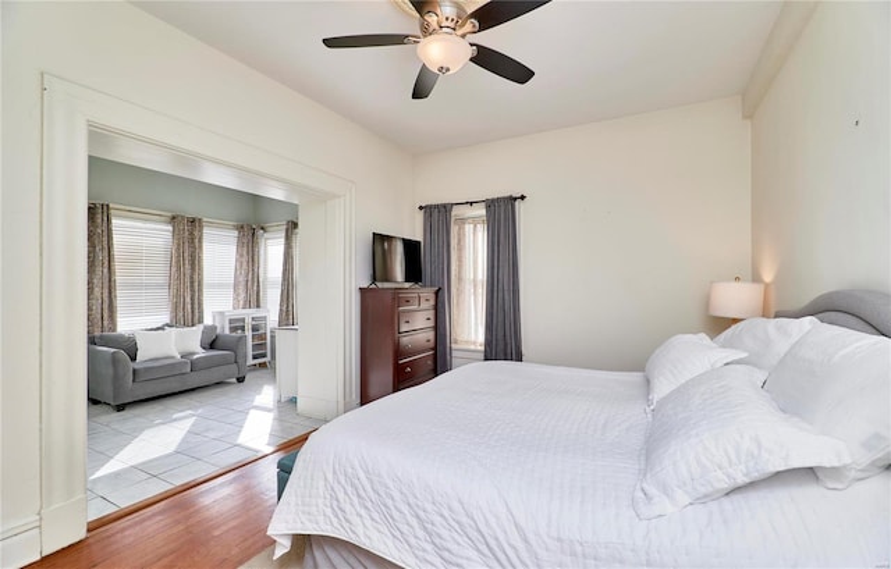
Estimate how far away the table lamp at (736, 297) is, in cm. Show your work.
Opposite edges: (708, 299), (764, 299)
Real size ≈ 39.1 cm
Apparent size = 764 − 708 = 56 px
Focal length ≈ 390 px
Depth = focal length × real size / apparent size = 390 × 39.1 / 56 = 272.3 cm
